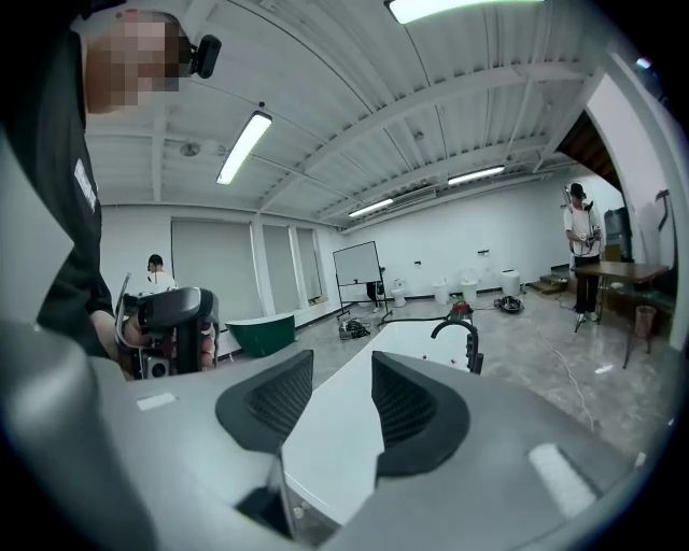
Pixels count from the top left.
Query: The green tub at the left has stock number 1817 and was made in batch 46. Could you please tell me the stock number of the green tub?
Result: Stock number 1817
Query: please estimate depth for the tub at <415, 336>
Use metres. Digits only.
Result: 1.45
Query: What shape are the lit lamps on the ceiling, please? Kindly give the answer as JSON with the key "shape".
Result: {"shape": "long rectangle"}
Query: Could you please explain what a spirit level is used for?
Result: A spirit level is used to check whether a surface is exactly horizontal or vertical.
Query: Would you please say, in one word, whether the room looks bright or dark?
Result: Bright
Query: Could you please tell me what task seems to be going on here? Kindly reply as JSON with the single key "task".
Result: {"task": "using hand-held gripper devices around bathroom fixtures"}
